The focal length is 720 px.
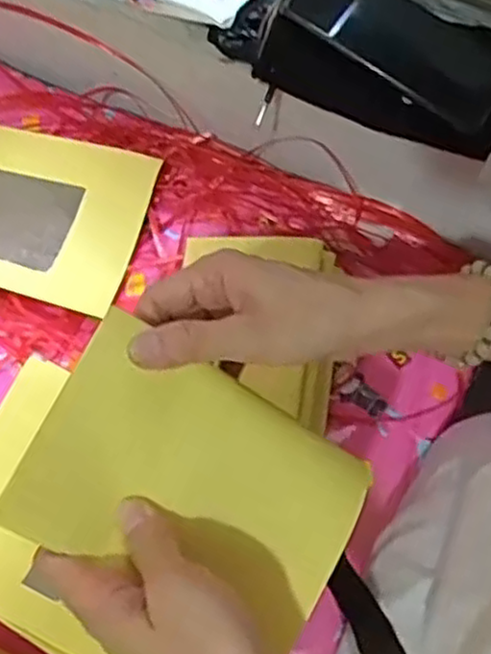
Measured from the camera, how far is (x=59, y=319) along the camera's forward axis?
2.066 ft

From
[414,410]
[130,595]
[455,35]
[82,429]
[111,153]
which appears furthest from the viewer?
[111,153]

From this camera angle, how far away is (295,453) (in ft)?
1.188

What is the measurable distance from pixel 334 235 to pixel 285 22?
197 mm

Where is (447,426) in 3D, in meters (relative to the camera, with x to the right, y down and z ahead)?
(0.164, 0.081, 0.586)

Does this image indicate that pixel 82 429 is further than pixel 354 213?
No

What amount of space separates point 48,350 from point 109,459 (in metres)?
0.296

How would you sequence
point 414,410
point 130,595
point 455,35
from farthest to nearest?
point 414,410 > point 455,35 > point 130,595

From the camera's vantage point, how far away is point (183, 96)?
653 millimetres

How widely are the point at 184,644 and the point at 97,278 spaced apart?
39.4 centimetres

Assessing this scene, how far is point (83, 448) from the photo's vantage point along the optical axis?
34.7cm

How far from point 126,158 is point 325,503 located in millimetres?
409

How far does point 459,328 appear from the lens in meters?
0.361

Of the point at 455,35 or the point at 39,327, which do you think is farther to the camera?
the point at 39,327

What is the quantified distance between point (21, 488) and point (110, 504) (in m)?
0.042

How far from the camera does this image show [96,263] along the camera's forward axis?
63.8 cm

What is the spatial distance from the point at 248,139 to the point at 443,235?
0.651 ft

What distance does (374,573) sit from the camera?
0.474m

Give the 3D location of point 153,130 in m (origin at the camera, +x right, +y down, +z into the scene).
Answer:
(-0.089, -0.190, 0.686)

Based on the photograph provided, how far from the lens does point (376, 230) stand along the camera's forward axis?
25.11 inches

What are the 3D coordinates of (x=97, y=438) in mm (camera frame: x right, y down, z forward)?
(-71, 53, 348)

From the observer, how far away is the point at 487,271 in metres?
0.361

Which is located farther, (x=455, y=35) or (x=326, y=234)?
(x=326, y=234)
